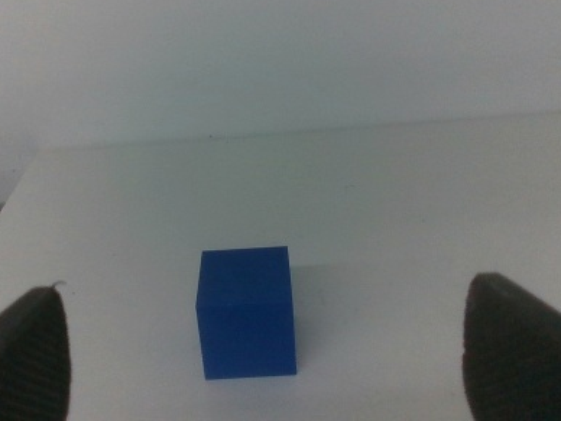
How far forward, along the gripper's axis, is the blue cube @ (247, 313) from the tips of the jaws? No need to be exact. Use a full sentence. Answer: The axial distance from the jaws to the blue cube @ (247, 313) is 7 inches.
